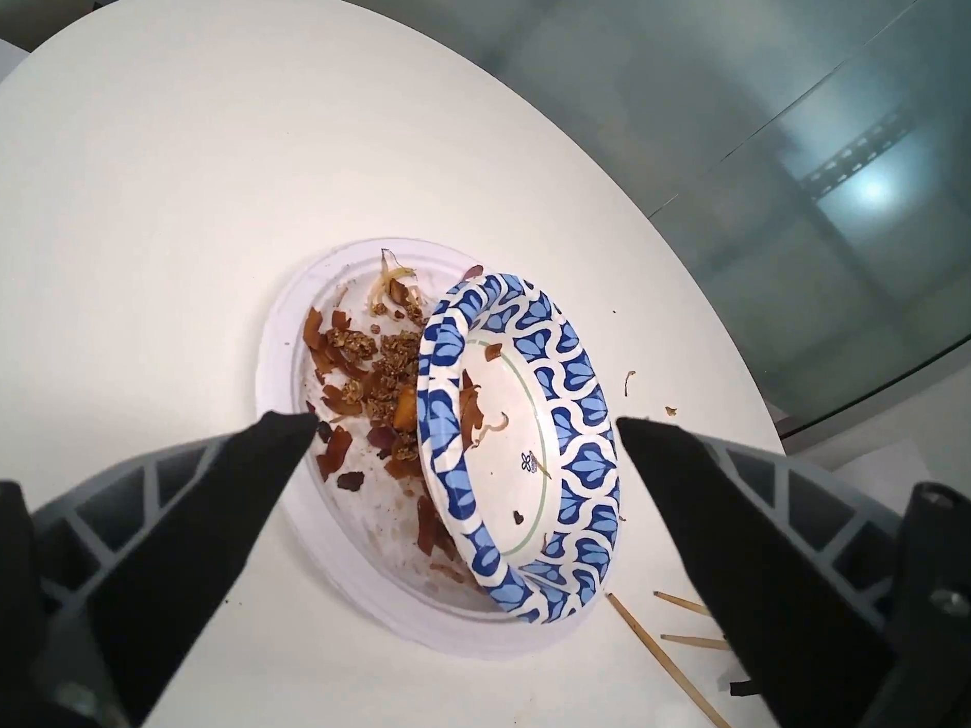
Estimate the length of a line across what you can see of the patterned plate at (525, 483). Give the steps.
Physical size ≈ 16.9 cm
Opposite edges: (475, 278), (560, 619)
Apparent size = √((560 - 475)² + (619 - 278)²) = 351 px
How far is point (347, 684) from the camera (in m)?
0.190
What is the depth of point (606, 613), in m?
0.300
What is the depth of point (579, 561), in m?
0.265
